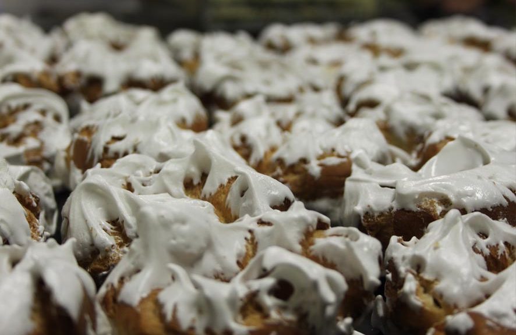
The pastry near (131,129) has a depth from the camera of 16.3 in.
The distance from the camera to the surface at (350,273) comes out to 12.2 in.
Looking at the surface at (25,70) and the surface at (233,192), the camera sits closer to the surface at (233,192).
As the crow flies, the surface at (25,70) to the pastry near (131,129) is 5.2 in.
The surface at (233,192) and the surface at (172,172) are 1.3 in apart.
